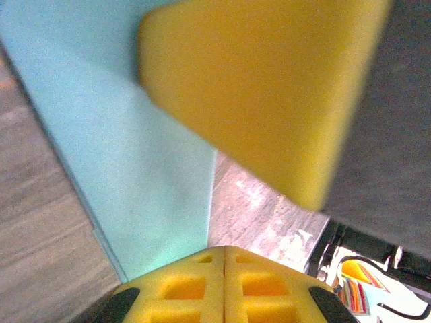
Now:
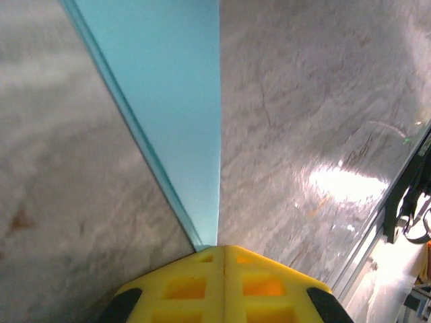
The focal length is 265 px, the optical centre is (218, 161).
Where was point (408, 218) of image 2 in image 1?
[326, 269]
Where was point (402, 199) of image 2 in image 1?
[322, 255]
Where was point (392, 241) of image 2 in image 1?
hidden
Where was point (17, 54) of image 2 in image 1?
[72, 308]
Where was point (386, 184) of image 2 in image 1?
[311, 246]
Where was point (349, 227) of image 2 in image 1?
hidden
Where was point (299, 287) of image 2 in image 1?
on the gripper
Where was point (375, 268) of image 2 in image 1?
hidden
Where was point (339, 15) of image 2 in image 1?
hidden
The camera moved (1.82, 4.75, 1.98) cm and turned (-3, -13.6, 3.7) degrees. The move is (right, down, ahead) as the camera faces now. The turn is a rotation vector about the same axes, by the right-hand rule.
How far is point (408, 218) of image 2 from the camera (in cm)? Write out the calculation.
Match in image 1: (326, 269)
Lens distortion: small
Corrected for the turn = (326, 269) rotated by (3, 13.6, -3.7) degrees = (413, 257)
Parallax in y = 257 - 218 = 39 px
Pixels from centre = 257 - 161 = 96 px
Depth = (focal length * move down - pixels from centre * move ahead) / parallax = (265 * 4.75 - 96 * 1.98) / 39 = (1258.75 - 190.08) / 39 = 1068.67 / 39 = 27.4 cm
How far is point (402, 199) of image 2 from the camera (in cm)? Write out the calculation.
Match in image 1: (322, 255)
Lens distortion: small
Corrected for the turn = (322, 255) rotated by (3, 13.6, -3.7) degrees = (407, 242)
Parallax in y = 242 - 199 = 43 px
Pixels from centre = 242 - 161 = 81 px
Depth = (focal length * move down - pixels from centre * move ahead) / parallax = (265 * 4.75 - 81 * 1.98) / 43 = (1258.75 - 160.38) / 43 = 1098.37 / 43 = 25.5 cm
